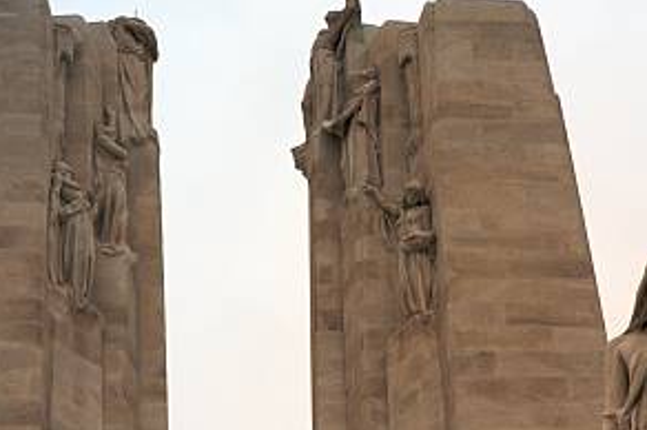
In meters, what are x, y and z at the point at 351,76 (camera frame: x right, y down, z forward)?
(0.29, -1.45, 19.78)

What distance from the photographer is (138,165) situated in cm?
1948

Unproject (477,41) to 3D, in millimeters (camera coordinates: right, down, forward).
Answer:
(1534, -1731, 18830)

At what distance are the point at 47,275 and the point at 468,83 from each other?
4.54 metres

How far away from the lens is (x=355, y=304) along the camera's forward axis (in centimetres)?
1825

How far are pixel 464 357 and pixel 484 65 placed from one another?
136 inches

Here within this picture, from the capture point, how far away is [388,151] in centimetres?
1882

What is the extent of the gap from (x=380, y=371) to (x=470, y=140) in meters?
2.37

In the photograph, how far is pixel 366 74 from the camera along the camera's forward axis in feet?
64.0

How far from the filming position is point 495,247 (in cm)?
1723

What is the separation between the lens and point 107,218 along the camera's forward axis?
1842 centimetres

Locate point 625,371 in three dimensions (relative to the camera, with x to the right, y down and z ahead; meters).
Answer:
(1.73, 0.90, 10.75)

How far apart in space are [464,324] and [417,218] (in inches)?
58.2

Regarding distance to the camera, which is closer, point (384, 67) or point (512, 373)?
point (512, 373)

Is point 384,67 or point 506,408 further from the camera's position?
point 384,67

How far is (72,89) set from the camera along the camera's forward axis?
18.9m

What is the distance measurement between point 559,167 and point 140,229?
433 centimetres

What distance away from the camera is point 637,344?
35.3 ft

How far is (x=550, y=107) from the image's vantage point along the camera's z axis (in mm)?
18410

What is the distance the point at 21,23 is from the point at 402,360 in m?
5.11
